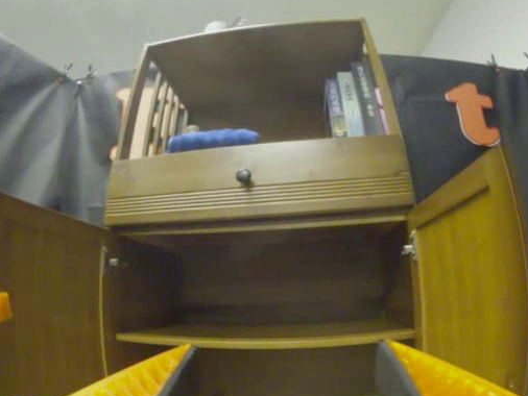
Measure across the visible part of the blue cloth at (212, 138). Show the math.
True span ≈ 17.9 cm
Edges: (167, 144), (257, 133)
Apparent span = √((257 − 167)² + (144 − 133)²) = 91 px
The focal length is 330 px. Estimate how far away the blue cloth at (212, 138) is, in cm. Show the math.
Distance from the camera = focal length × true span ÷ apparent span = 330 × 17.9 ÷ 91 = 64.9 cm
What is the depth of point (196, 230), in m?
0.56
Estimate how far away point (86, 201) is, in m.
0.89
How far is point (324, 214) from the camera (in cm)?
54.5
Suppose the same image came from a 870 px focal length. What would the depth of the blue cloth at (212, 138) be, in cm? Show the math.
Distance from the camera = focal length × true span ÷ apparent span = 870 × 17.9 ÷ 91 = 171.1 cm
